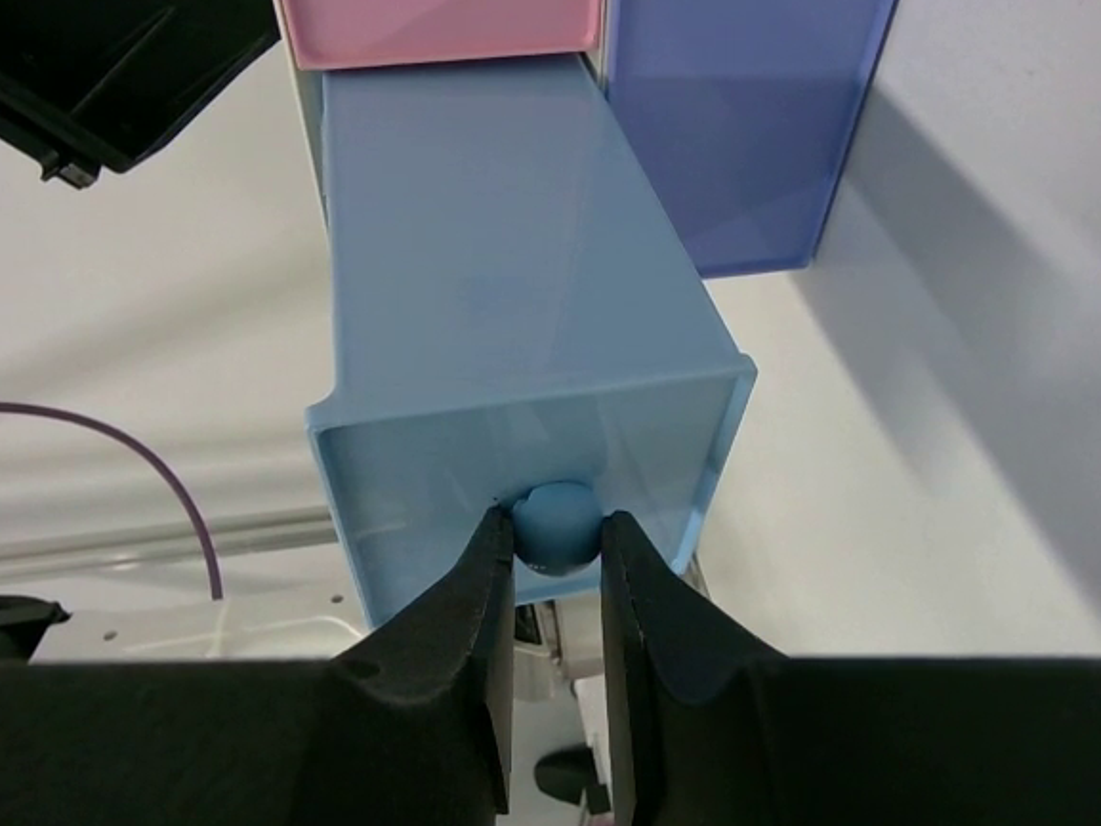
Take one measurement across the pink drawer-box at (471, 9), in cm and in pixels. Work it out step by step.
Actual size ≈ 7.7 cm
Edge pixels: (279, 9), (602, 9)
Size in the image = 602 - 279 = 323 px
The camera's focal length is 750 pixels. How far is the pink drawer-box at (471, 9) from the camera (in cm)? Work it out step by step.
Depth = focal length * actual size / size in the image = 750 * 7.7 / 323 = 17.9 cm
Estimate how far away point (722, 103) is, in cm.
21.0
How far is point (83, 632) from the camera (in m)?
0.399
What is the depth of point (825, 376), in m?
0.262
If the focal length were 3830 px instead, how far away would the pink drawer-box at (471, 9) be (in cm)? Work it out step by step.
Depth = focal length * actual size / size in the image = 3830 * 7.7 / 323 = 91.3 cm
